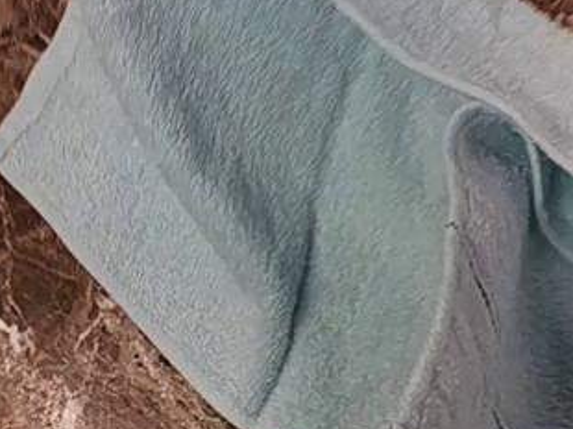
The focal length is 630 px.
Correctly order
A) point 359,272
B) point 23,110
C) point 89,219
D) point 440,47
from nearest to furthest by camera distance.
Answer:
point 440,47, point 359,272, point 89,219, point 23,110

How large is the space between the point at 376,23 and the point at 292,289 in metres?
0.10

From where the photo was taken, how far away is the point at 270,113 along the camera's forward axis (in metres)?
0.24

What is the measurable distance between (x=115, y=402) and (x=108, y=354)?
0.02 metres

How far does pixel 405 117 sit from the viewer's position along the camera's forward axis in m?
0.23

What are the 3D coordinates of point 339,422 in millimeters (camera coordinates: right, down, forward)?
(18, 79, 231)

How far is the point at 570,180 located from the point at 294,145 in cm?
10.6

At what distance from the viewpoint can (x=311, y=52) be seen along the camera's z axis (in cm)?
24.1

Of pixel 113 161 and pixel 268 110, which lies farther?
pixel 113 161

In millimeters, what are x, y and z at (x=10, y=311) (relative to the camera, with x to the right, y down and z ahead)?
(-123, 44, 264)

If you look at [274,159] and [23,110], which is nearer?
[274,159]

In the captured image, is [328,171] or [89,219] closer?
[328,171]

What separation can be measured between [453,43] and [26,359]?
217 mm

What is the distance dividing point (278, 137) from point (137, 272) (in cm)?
8.1

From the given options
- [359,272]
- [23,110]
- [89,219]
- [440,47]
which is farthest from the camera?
[23,110]

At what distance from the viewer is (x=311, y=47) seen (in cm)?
23.9

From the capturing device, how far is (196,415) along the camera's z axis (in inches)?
9.54

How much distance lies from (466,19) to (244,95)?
9.0cm

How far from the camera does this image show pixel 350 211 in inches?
9.64

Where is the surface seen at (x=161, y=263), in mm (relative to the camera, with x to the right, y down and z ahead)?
(-52, 20, 258)

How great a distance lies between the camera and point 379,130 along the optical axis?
0.790 feet

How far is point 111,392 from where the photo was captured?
24.8 cm

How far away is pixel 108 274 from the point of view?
0.26m
